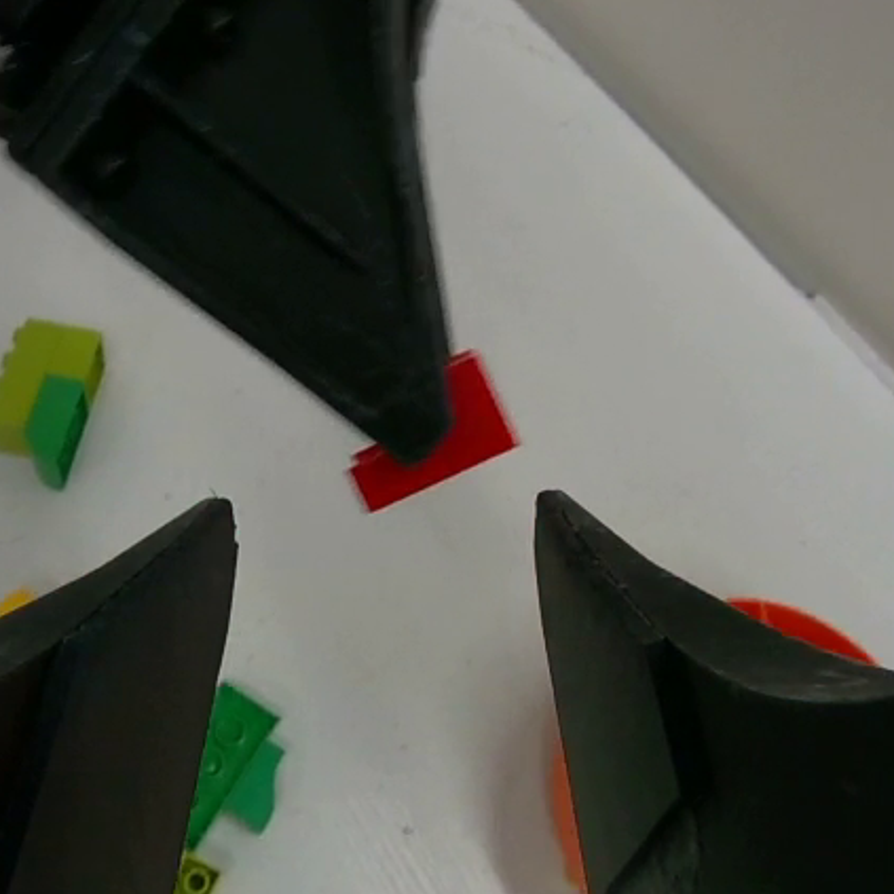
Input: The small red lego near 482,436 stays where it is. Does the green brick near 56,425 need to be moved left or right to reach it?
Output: right
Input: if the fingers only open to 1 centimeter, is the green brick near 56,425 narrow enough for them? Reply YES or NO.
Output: NO
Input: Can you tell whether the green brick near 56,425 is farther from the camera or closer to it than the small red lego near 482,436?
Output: farther
